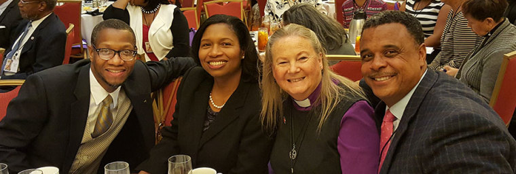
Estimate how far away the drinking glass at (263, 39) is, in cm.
413.3
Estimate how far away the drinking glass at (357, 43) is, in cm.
395.5
